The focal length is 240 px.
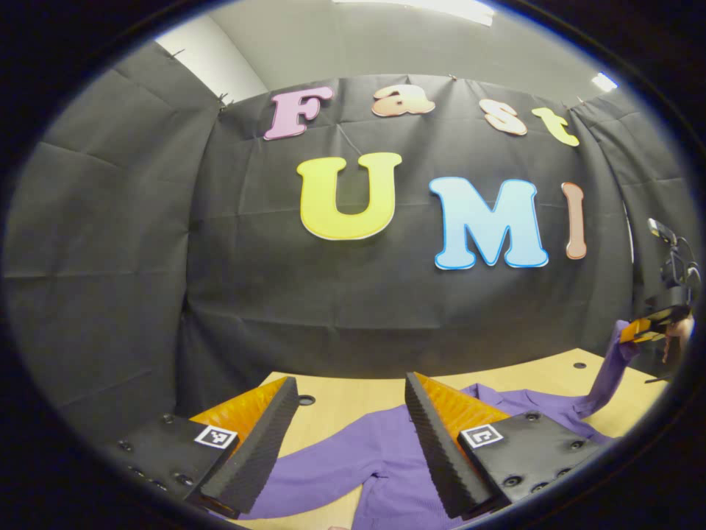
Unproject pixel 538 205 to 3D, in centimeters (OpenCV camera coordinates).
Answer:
(64.8, -24.2, 60.7)

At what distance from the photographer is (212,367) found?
76.0 centimetres

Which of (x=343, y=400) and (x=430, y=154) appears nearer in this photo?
(x=343, y=400)

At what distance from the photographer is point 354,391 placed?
564 mm

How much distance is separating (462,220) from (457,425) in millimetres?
686

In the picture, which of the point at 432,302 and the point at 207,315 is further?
the point at 207,315

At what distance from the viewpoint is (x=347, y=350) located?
68.0 cm

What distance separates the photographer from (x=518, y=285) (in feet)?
2.00

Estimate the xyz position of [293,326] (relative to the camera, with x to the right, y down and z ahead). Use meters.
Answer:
(-0.191, 0.222, 0.709)

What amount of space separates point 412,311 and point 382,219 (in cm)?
32.2

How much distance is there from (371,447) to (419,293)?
484mm

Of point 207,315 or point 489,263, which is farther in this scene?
point 207,315

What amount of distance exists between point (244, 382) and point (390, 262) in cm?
75.2

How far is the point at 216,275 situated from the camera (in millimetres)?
768

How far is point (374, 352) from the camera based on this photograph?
66.8 cm

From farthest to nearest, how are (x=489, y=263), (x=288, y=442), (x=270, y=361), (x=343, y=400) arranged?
(x=270, y=361) > (x=489, y=263) > (x=343, y=400) > (x=288, y=442)

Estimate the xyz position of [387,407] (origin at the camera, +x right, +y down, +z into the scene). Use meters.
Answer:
(0.088, 0.401, 0.481)

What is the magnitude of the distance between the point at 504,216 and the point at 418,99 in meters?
0.66

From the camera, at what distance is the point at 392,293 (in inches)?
26.51

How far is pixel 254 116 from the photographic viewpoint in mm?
832

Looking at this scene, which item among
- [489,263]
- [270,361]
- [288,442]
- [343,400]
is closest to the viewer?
[288,442]

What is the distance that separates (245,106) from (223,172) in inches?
19.53

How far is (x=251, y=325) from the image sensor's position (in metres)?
0.73
